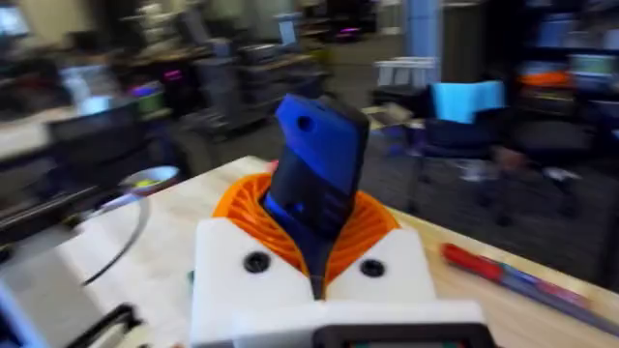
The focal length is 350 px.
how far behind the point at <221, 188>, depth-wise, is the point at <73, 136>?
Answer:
0.76 metres
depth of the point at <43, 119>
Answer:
2.43 metres
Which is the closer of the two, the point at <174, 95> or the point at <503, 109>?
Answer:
The point at <503, 109>
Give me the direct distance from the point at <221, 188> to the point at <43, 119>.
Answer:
2.16 metres
